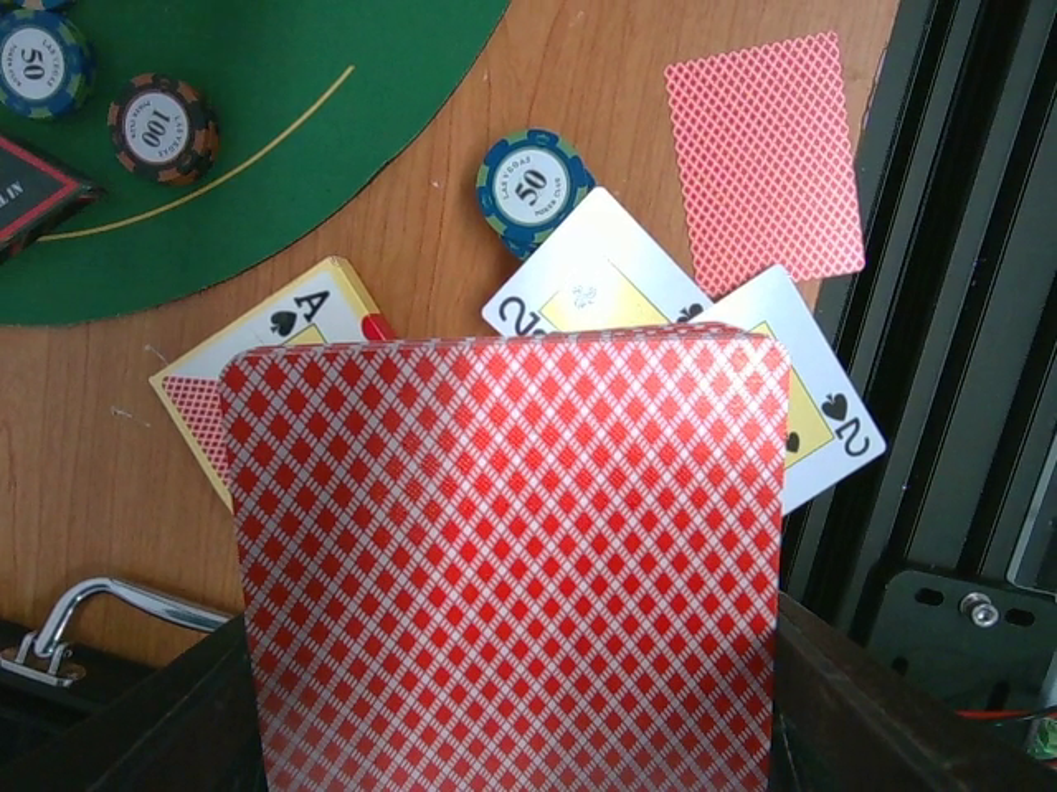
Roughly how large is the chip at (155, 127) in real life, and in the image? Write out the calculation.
True span ~ 4.2 cm
Edges: (110, 112), (218, 148)
Span in the image = sqrt((218 - 110)**2 + (148 - 112)**2) = 114 px
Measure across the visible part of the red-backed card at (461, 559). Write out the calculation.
True span ~ 6.2 cm
Edges: (242, 560), (777, 558)
Span in the image = sqrt((777 - 242)**2 + (560 - 558)**2) = 535 px
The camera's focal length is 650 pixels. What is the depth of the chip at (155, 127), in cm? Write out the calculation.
Depth = focal length * true span / span in the image = 650 * 4.2 / 114 = 23.9 cm
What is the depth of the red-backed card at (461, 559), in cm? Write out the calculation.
Depth = focal length * true span / span in the image = 650 * 6.2 / 535 = 7.5 cm
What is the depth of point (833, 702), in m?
0.068
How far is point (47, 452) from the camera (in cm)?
28.3
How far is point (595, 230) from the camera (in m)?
0.232
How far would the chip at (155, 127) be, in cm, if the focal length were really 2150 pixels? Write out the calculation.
Depth = focal length * true span / span in the image = 2150 * 4.2 / 114 = 79.2 cm
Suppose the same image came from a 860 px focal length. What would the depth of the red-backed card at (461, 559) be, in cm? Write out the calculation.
Depth = focal length * true span / span in the image = 860 * 6.2 / 535 = 10.0 cm
